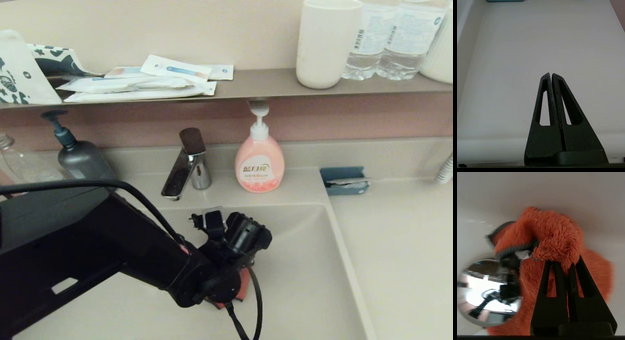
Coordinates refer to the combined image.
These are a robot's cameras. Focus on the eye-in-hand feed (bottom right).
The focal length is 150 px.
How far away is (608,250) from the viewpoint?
16.9cm

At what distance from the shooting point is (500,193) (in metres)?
0.16

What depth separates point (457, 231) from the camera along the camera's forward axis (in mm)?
185

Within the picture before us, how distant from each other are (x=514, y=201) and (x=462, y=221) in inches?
2.69

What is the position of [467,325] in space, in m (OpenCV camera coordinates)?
(-0.084, 0.079, 0.178)

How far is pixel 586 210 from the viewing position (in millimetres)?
158

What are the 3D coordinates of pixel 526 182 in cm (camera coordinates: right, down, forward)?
(-1.3, -6.9, 14.4)

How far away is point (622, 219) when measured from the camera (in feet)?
0.51

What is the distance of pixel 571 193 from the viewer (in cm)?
14.7

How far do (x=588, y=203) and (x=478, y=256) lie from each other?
13.6cm

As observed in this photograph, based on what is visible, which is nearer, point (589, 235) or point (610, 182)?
point (610, 182)

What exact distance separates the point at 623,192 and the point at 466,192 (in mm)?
157

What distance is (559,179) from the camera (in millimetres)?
136

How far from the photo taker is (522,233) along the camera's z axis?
0.14m

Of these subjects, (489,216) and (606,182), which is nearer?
(606,182)

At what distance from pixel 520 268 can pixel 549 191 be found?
0.264 feet

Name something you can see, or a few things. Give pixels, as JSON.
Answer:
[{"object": "orange-red towel", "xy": [550, 232]}, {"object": "chrome drain plug", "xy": [485, 293]}]
